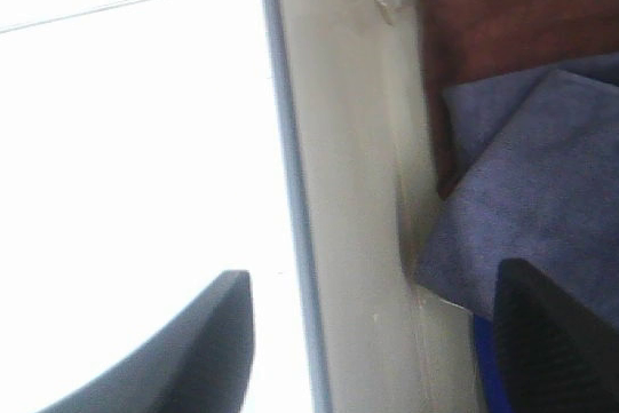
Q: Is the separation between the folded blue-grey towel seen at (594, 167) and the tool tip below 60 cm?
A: Yes
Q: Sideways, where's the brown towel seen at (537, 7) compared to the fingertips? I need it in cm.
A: 12.1 right
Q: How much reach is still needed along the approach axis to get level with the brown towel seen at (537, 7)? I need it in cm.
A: 29.3
